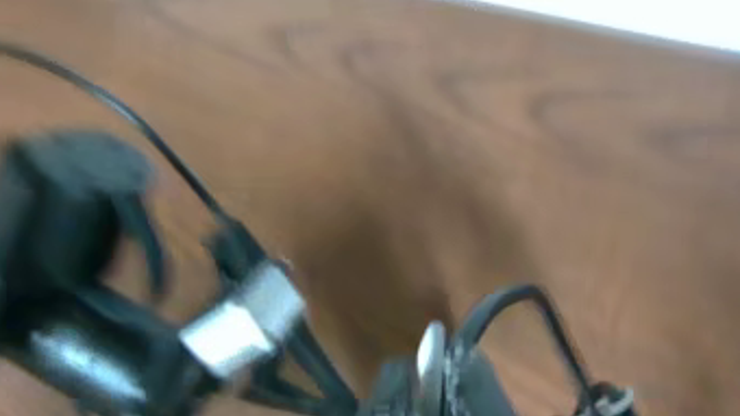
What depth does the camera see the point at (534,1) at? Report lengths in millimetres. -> 642 mm
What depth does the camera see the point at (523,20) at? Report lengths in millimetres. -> 654 mm
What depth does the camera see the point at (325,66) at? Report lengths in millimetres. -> 700 mm
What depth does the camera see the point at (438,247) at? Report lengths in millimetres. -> 569 mm
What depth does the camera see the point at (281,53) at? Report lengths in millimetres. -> 725 mm
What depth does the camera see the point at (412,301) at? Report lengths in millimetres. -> 555 mm
